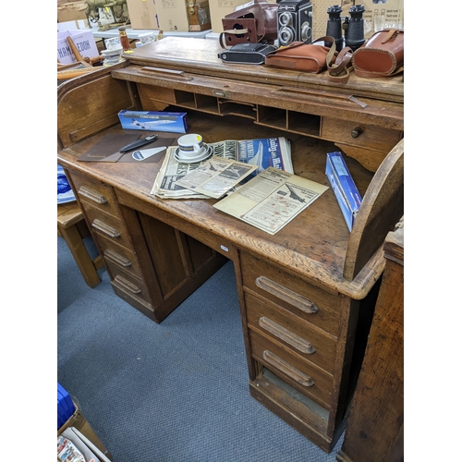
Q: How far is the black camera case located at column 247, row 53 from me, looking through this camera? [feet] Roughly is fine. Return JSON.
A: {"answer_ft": 6}
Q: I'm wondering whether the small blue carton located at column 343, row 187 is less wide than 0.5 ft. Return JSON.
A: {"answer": true}
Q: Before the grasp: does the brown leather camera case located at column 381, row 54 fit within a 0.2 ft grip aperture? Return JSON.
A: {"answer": false}
